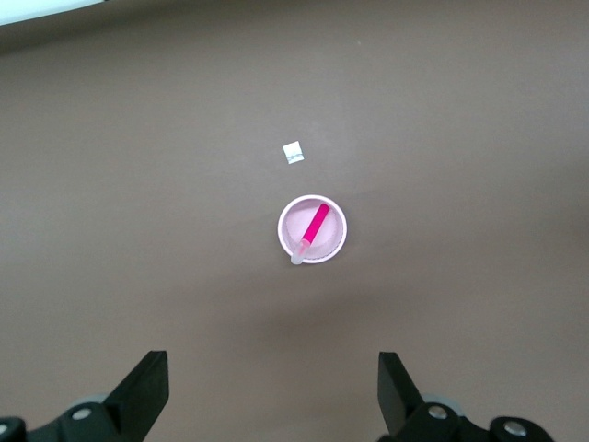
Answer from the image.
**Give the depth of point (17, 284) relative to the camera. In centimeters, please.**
I'd say 57.5 cm.

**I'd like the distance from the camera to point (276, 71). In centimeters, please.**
About 54.8 cm from the camera.

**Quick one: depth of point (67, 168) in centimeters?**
Point (67, 168) sits about 56.3 cm away.

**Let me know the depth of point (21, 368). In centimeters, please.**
Roughly 58.5 cm from the viewpoint.

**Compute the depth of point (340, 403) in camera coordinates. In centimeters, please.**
Approximately 59.5 cm.

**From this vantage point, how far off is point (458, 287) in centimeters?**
Depth: 57.6 cm.

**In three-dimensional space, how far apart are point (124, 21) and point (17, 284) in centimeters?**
I'd say 45.3 cm.

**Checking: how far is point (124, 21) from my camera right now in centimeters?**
Depth: 54.7 cm.

